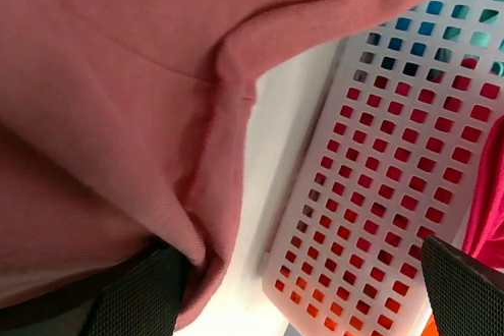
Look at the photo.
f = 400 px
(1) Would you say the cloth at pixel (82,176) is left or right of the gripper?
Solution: Left, judging by the image.
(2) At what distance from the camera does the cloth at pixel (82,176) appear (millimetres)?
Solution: Maybe 98 mm.
